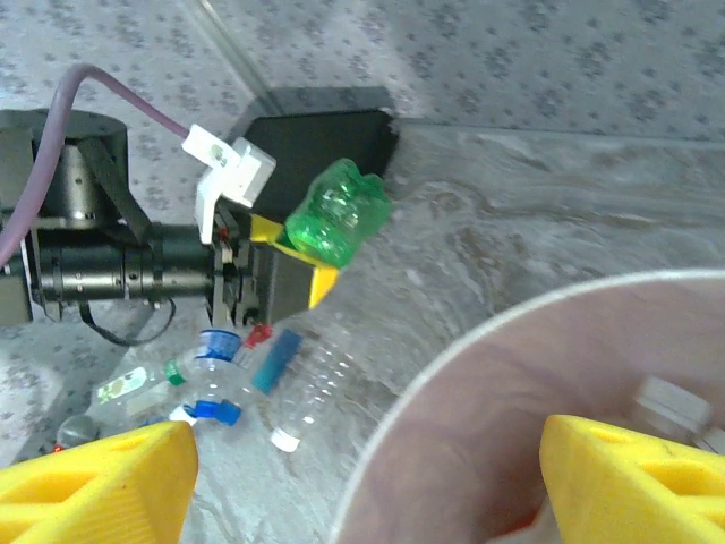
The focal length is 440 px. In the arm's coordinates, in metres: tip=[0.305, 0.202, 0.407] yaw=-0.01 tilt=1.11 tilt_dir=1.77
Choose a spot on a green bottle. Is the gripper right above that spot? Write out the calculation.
Green bottle: at (338, 214)
Spot straight below the gripper: below the picture
Error right in the picture: about -0.076 m
Error up in the picture: about 0.205 m
Picture right, in the arm's axes = (cos(yaw), sin(yaw)) = (cos(-0.01), sin(-0.01)) = (1.000, -0.010)
Picture up, in the arm's axes = (-sin(yaw), cos(yaw)) = (0.010, 1.000)
Move = error right * picture right + error up * picture up = -0.076 * (1.000, -0.010) + 0.205 * (0.010, 1.000) = (-0.074, 0.206) m
Target = tip + move = (0.305, 0.202) + (-0.074, 0.206) = (0.231, 0.408) m
Distance to move = sqrt((-0.074)^2 + 0.206^2) = 0.219 m
Lined up (within 0.02 m)? 0.219 >= 0.02, so no
